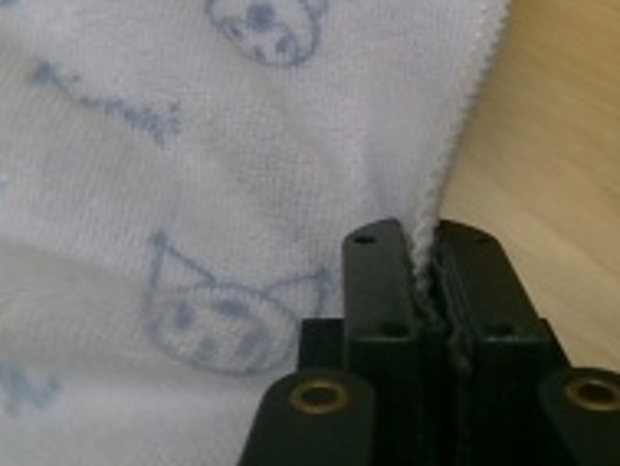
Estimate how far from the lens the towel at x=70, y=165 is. 103 millimetres
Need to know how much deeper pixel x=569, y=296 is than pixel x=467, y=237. 24 millimetres
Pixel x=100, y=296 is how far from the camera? 97 millimetres
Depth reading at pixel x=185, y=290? 97 millimetres
